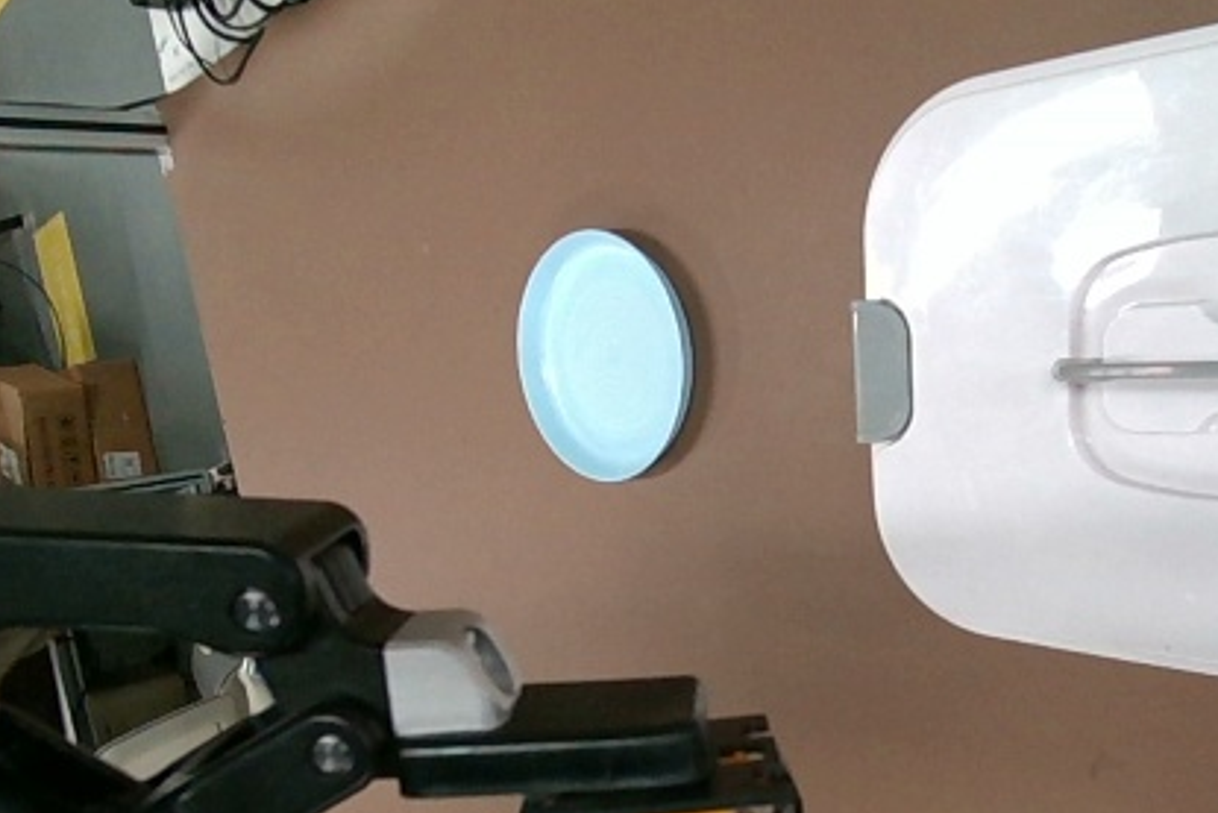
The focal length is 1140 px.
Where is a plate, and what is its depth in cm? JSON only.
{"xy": [609, 365], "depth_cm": 82.5}
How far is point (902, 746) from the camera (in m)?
0.735
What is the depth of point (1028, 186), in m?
0.448
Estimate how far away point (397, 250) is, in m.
0.987
